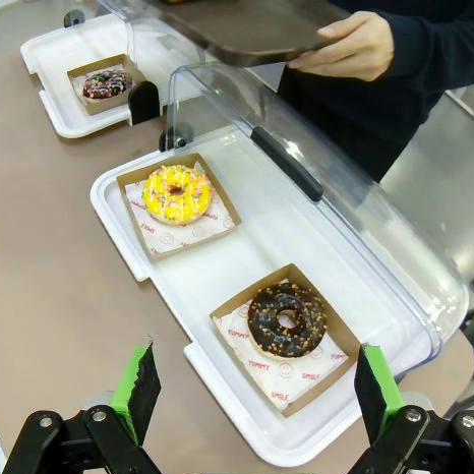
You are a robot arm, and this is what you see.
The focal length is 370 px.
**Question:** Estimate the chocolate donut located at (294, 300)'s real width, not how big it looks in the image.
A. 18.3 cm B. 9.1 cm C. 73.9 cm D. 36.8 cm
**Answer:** B.

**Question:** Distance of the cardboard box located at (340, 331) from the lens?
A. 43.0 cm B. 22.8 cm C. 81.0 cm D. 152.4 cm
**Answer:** A.

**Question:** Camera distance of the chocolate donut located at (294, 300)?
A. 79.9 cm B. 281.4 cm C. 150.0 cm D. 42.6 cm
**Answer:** D.

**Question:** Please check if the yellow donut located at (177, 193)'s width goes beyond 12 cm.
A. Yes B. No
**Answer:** B.

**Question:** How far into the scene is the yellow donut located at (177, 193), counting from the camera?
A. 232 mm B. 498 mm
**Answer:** B.

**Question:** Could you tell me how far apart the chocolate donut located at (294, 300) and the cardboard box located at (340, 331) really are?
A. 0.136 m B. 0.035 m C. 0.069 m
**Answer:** C.

